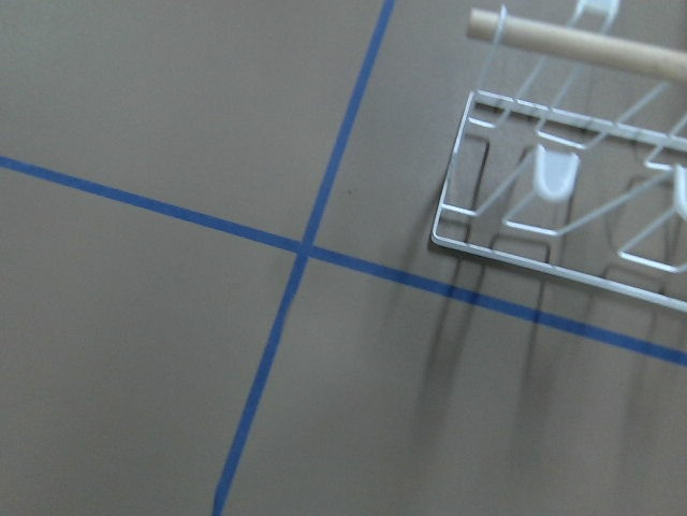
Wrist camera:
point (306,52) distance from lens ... 449 mm.
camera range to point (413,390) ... 371 mm.
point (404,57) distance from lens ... 440 mm.
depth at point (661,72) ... 235 mm.
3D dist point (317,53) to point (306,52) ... 10 mm.
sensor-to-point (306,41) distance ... 452 mm.
